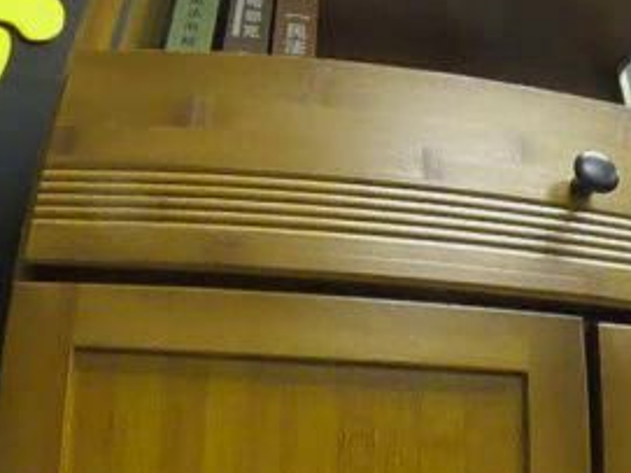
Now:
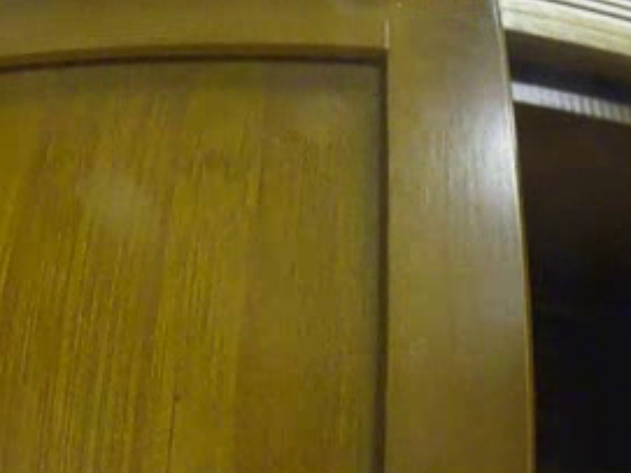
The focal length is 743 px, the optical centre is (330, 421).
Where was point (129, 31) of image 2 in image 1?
[380, 321]
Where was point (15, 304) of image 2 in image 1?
out of view
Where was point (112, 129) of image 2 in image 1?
[380, 397]
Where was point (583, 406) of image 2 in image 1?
hidden
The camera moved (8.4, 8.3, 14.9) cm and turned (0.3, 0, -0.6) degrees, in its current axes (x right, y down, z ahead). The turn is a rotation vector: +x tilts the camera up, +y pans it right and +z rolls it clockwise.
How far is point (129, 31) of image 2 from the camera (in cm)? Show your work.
Match in image 1: (380, 321)
Lens distortion: too large to triangulate
Depth ≈ 19.0 cm
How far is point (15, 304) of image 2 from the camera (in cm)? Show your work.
Match in image 1: out of view, so can't triangulate
Depth ≈ 17.8 cm
